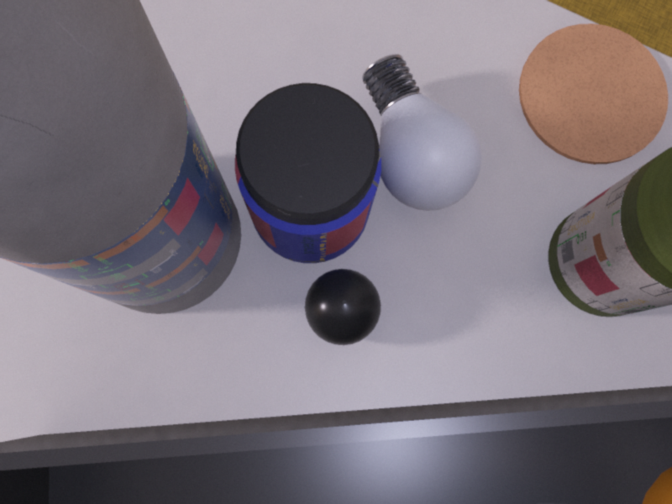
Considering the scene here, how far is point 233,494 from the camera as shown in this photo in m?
0.34

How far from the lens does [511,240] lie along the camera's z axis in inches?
14.69

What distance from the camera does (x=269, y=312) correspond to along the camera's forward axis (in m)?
0.36

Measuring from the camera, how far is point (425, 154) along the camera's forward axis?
1.069 feet

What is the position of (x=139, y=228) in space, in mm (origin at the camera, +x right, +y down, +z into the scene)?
(-63, -7, 212)

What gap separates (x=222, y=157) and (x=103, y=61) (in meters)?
0.24

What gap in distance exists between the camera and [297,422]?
0.904 ft

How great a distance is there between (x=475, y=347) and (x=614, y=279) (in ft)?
0.28

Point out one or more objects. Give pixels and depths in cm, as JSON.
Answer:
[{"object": "bulb", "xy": [420, 140], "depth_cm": 32.7}, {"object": "coaster", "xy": [593, 93], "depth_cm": 38.8}]

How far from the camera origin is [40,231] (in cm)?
17.4

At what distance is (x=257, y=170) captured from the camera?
276mm

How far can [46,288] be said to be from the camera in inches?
14.21

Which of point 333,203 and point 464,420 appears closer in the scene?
point 464,420

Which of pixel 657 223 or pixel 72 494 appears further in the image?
pixel 72 494

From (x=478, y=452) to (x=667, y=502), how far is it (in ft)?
0.38

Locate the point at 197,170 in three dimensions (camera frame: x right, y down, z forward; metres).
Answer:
(-0.050, -0.030, 0.238)

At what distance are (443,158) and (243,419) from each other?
0.17m

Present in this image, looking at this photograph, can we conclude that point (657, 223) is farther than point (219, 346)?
No
